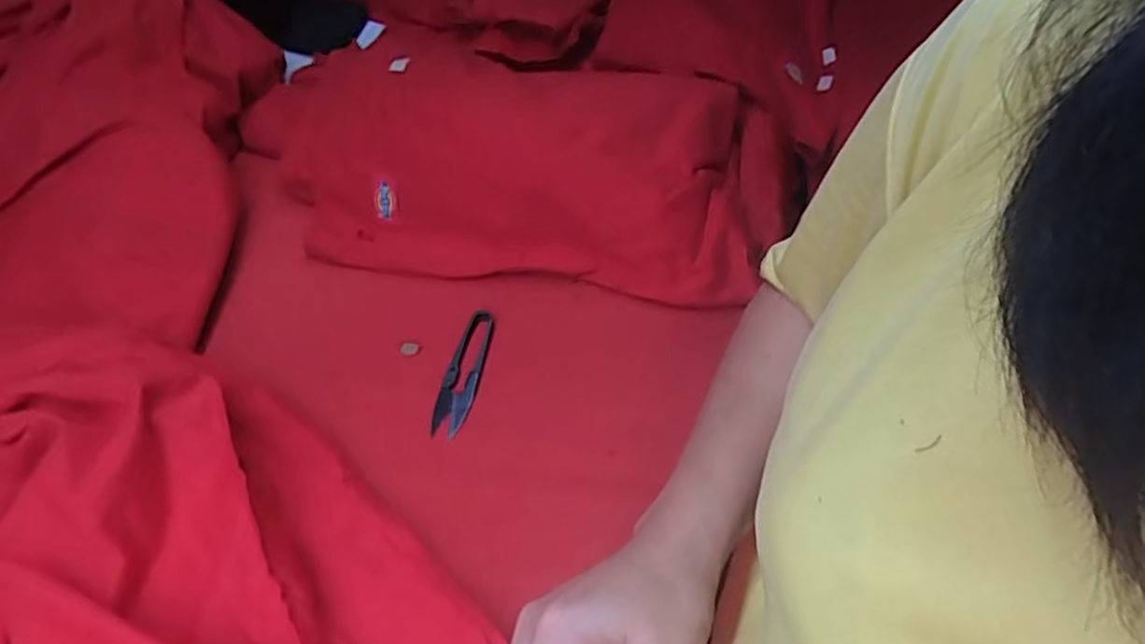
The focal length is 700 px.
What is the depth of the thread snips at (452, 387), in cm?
47.7
